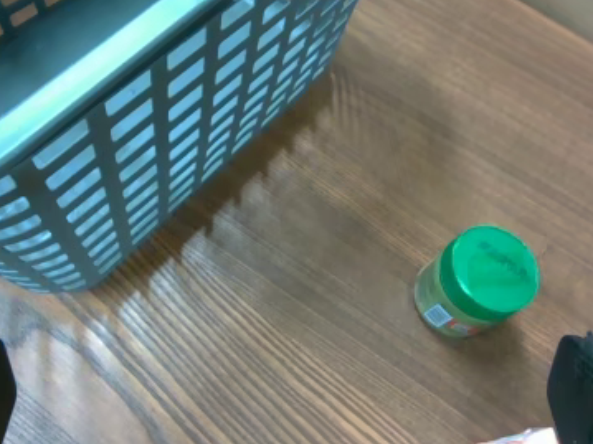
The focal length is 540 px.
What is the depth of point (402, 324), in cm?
44.0
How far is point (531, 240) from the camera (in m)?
0.494
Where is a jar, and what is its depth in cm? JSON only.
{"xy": [478, 283], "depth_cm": 37.4}
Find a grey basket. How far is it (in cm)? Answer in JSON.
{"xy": [38, 38], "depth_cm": 50.6}
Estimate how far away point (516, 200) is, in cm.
51.2
